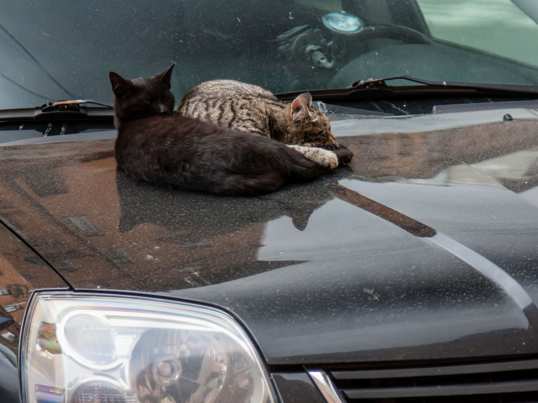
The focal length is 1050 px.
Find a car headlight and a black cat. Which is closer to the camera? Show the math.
Car headlight: at (144, 370), depth ≈ 156.8 cm
Black cat: at (198, 145), depth ≈ 200.7 cm
Comparison: 156.8 < 200.7
Closer to the camera: car headlight
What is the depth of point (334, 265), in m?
1.630
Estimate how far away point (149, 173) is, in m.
1.988
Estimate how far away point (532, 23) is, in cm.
272.1
